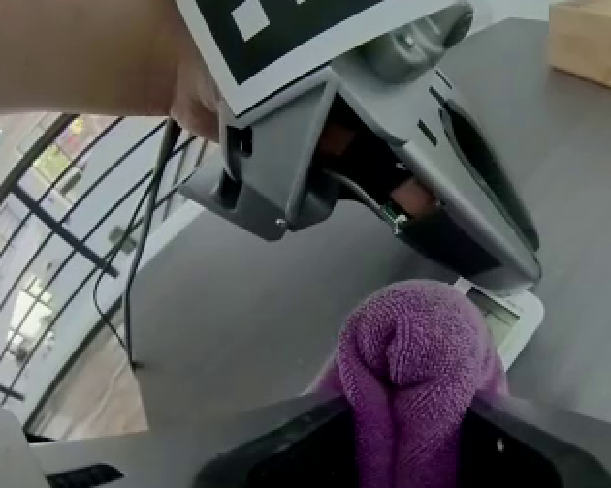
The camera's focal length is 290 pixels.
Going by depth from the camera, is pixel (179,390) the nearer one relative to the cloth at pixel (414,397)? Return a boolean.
false
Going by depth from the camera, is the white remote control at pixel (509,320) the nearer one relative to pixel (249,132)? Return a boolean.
false
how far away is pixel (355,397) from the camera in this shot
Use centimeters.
about 8.5 cm
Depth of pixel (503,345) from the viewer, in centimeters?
about 12.9 cm
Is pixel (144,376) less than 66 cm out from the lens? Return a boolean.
true
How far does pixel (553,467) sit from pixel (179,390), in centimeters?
about 25.9 cm
